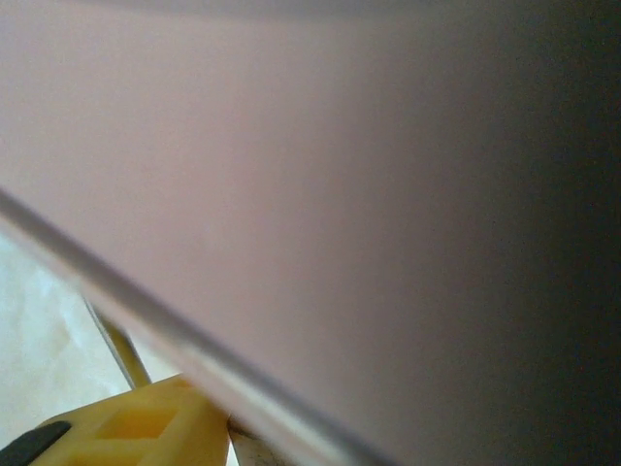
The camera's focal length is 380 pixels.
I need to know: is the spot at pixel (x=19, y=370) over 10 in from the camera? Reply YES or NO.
NO
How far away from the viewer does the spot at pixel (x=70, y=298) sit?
5.7 in
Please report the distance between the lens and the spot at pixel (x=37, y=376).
6.0 in
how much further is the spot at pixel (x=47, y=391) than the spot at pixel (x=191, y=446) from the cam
3.4 in
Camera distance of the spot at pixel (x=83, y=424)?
2.5 in
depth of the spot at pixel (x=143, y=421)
2.8 in
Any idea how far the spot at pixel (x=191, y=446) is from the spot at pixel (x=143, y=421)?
0.6 in
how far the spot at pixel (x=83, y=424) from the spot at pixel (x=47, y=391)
4.4 in
